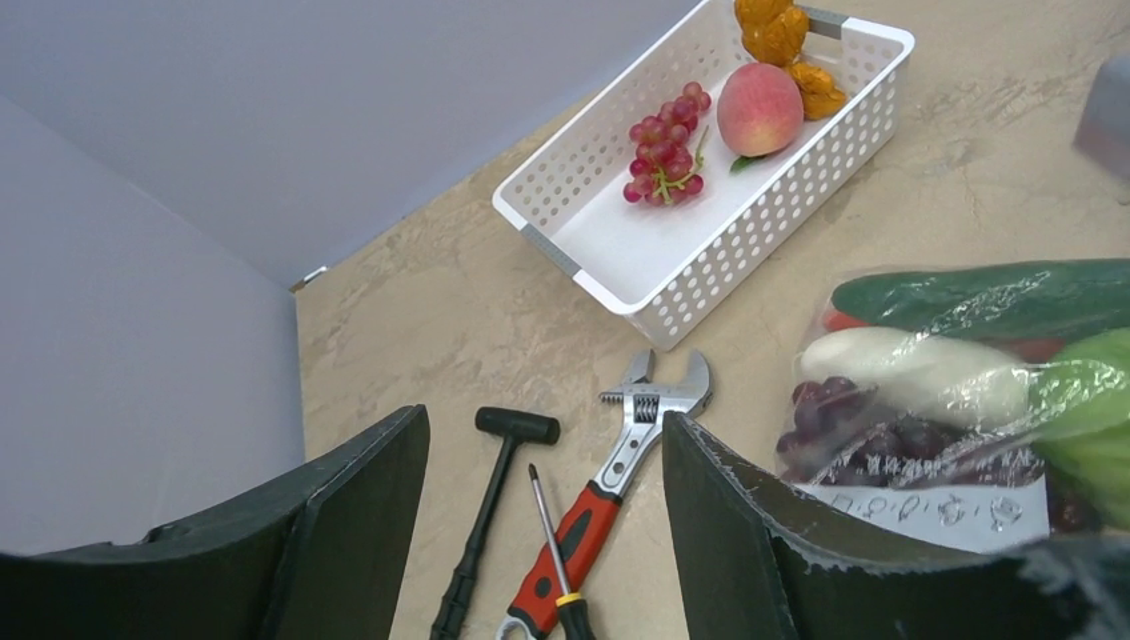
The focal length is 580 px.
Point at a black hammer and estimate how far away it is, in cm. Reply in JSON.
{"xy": [487, 515], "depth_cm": 44.2}
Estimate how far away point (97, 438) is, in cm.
42.7
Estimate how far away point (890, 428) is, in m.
0.303
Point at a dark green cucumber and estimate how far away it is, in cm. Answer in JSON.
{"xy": [1013, 296], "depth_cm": 29.6}
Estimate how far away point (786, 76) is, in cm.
46.9
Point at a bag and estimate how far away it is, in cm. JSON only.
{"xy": [960, 400], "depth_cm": 29.8}
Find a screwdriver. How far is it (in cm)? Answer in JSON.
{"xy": [553, 547], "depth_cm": 39.8}
